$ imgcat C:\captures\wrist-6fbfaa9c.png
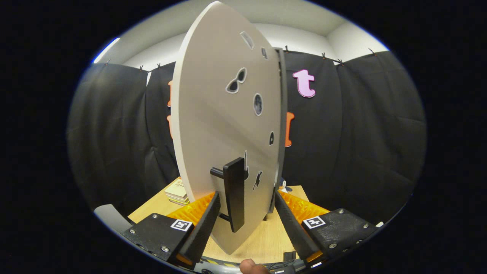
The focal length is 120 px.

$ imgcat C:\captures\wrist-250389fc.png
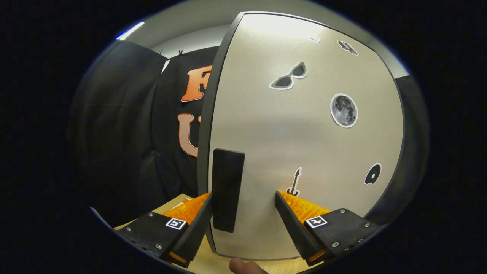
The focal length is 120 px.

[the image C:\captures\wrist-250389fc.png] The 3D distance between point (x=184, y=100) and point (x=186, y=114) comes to 10.4cm.
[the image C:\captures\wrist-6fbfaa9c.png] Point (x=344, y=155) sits 79.9cm from the camera.
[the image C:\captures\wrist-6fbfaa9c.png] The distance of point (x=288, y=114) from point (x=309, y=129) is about 19.5cm.
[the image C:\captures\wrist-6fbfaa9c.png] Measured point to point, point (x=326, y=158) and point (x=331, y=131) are 24.7cm apart.
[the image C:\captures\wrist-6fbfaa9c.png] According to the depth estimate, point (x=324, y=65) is 68.6cm from the camera.
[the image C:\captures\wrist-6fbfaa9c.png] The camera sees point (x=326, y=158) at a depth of 85.1cm.
